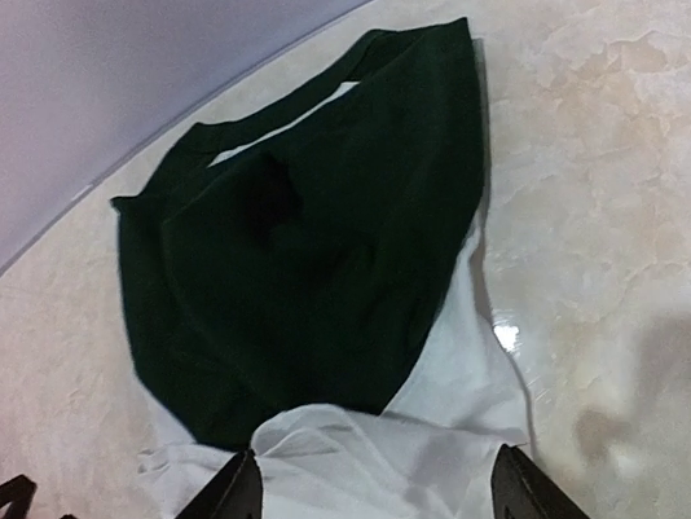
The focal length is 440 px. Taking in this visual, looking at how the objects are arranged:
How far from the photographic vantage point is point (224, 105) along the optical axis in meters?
0.345

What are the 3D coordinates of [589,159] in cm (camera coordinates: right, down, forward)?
(12.4, -5.1, 19.8)

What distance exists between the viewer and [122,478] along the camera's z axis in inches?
12.63

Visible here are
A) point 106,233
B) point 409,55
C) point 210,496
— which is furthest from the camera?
point 106,233

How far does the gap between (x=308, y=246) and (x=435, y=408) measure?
0.105 metres

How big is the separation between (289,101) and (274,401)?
20.3 cm

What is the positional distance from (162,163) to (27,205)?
0.281 meters

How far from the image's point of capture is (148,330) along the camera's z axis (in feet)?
0.993

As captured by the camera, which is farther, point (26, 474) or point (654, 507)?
point (26, 474)

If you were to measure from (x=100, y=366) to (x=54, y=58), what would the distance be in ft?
0.904

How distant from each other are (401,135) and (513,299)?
10.5 centimetres

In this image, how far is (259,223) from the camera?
236mm

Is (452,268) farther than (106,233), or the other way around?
(106,233)

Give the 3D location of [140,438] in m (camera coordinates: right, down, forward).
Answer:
(-0.169, 0.146, 0.316)

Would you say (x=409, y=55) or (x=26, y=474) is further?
(x=26, y=474)

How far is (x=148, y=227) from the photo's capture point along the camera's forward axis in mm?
328

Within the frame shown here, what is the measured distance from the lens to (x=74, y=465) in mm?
364

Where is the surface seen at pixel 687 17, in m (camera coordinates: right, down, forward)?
(0.200, -0.143, 0.177)

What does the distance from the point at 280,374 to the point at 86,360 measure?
0.272m

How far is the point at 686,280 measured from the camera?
0.163 m

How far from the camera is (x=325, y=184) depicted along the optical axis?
0.854 ft

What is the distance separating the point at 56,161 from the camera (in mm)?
409

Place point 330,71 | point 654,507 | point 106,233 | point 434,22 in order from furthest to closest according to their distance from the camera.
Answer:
point 106,233 → point 330,71 → point 434,22 → point 654,507
